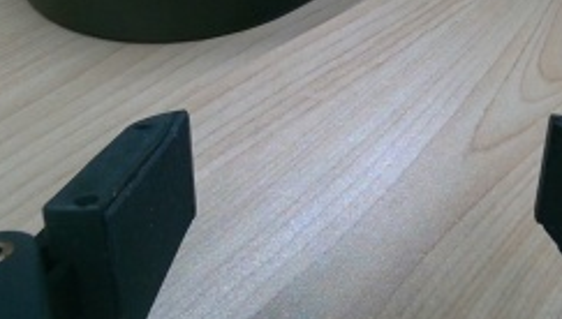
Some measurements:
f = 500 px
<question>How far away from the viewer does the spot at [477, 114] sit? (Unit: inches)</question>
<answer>around 6.3 inches</answer>
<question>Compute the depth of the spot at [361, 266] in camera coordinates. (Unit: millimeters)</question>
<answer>around 129 millimeters</answer>
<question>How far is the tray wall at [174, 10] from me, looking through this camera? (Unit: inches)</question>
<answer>around 6.9 inches</answer>
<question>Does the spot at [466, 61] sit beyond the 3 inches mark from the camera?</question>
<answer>yes</answer>
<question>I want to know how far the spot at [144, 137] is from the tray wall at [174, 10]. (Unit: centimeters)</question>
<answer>around 10.5 centimeters</answer>
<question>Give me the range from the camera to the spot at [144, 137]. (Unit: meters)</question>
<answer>around 0.085 meters</answer>
